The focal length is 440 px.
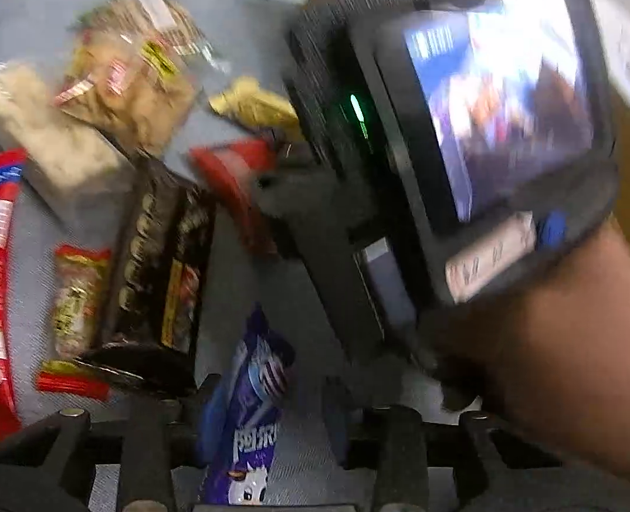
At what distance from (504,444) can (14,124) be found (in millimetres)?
237

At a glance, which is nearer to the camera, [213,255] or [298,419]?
[298,419]

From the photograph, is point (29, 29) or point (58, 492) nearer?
point (58, 492)

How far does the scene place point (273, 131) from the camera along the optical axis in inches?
10.59

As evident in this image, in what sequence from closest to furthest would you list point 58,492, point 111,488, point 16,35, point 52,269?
point 58,492
point 111,488
point 52,269
point 16,35

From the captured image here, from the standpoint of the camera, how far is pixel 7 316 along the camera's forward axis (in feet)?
0.50

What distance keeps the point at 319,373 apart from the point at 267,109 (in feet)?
0.53

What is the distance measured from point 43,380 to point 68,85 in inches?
5.23

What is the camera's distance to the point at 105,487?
5.52 inches

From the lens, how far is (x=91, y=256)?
0.18 m

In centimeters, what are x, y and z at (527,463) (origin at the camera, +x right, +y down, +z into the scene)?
(4.4, 4.0, 7.3)

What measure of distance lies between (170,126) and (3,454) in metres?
0.19

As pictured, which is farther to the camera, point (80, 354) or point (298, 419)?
point (298, 419)

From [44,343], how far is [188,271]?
0.07 meters

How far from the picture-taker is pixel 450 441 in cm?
9.1

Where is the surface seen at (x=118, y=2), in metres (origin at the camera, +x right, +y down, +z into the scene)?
(-0.134, -0.183, 0.247)

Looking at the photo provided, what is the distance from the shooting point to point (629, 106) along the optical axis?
0.35 m

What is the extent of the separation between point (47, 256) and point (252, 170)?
12.0cm

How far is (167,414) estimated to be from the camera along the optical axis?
9.3 centimetres

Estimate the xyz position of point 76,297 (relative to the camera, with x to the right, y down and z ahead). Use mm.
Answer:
(-100, 17, 164)

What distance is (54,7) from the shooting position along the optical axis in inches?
10.04

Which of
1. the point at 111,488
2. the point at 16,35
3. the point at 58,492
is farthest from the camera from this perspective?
the point at 16,35

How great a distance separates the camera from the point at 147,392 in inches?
6.54
